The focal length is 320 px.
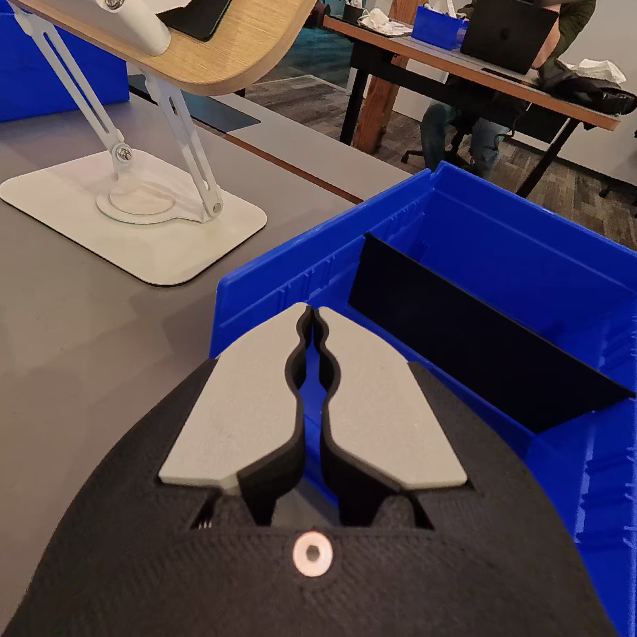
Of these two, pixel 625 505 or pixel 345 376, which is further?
pixel 625 505

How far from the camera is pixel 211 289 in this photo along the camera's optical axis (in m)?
0.289

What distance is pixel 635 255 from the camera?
276mm

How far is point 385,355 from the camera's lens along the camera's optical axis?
0.098 meters

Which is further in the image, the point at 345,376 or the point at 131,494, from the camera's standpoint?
the point at 345,376

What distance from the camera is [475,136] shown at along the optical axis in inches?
78.38

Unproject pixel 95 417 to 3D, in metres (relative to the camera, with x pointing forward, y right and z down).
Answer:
(0.197, -0.138, 0.062)

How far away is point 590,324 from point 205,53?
369 mm

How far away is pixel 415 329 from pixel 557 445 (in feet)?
0.403

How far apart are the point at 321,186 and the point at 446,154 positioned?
2.408 metres

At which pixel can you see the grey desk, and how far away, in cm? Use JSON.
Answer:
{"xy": [10, 359], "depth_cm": 20.9}

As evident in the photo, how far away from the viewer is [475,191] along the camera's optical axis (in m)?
0.320

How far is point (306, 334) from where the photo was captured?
0.388 feet

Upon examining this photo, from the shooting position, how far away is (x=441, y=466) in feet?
0.220

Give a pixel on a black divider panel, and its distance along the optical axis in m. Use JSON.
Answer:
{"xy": [470, 330], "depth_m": 0.241}

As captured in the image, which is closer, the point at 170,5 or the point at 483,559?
the point at 483,559

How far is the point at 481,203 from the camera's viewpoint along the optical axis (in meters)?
0.322

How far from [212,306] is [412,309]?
16.7 centimetres

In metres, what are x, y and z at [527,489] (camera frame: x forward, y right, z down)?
(0.063, 0.041, 0.034)

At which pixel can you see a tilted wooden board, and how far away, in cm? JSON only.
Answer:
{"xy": [252, 46], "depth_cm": 16.7}
